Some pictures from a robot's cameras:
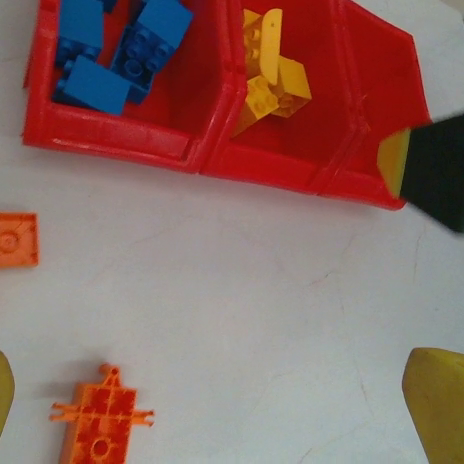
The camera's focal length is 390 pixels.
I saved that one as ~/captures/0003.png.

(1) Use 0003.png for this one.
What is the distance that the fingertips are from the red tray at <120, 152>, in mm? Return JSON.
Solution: {"estimate_mm": 188}
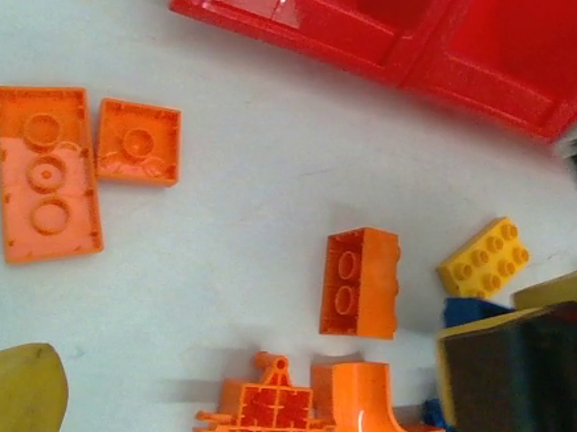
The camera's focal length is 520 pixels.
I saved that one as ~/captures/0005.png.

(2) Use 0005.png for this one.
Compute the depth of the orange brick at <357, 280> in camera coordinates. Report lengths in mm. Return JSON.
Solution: {"estimate_mm": 238}
